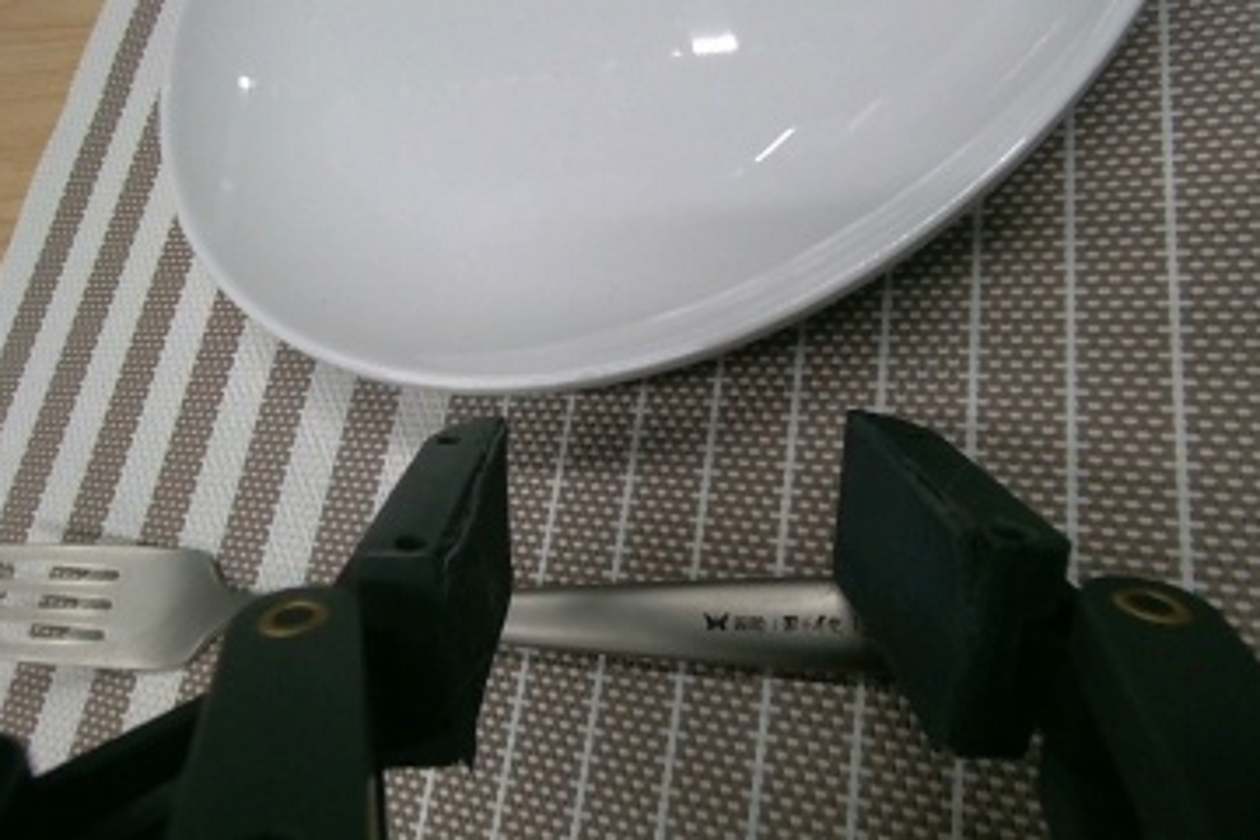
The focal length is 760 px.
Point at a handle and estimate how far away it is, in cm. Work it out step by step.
Pixel: (698, 628)
Edge pixels: (691, 582), (691, 659)
Apparent size = 659 - 582 = 77 px
Physical size: about 1.1 cm
Distance from the camera = focal length * physical size / apparent size = 760 * 1.1 / 77 = 10.9 cm
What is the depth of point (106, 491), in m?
0.17
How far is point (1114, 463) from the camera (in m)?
0.10
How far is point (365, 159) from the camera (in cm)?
16.3
